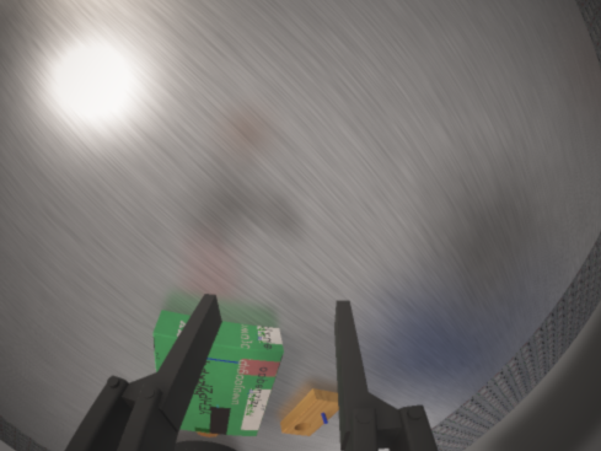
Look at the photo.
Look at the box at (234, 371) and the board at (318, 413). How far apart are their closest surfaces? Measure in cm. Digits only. 3.2
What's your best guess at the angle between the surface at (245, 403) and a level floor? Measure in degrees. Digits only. 0
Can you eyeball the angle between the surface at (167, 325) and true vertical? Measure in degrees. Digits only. 0
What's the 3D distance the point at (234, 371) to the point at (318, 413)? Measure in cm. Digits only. 11.3
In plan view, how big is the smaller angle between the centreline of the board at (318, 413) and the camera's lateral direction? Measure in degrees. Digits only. 58
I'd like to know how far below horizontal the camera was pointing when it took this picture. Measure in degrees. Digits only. 69
